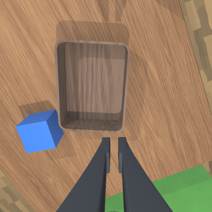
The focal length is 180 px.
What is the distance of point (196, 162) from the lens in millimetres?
412

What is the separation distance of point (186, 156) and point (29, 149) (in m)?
0.346

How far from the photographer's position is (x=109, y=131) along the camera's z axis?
1.090ft

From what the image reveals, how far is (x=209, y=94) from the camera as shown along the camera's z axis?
1.244m

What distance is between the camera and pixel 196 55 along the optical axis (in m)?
1.157

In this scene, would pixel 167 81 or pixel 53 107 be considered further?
pixel 53 107

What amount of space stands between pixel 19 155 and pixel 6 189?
1.492 metres

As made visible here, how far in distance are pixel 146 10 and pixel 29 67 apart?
0.804ft

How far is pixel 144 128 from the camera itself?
387mm

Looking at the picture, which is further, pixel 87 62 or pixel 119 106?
pixel 119 106

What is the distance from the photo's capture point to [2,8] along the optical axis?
31.8 centimetres

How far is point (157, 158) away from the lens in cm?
41.2

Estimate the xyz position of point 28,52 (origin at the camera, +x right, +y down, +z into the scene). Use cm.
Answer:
(-14.9, -10.2, 34.2)

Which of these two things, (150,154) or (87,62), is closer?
(87,62)

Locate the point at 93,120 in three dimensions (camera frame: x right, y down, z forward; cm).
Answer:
(-2.6, 3.0, 37.4)

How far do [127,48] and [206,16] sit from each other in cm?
110.0

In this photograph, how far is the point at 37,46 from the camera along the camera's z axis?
1.108 feet
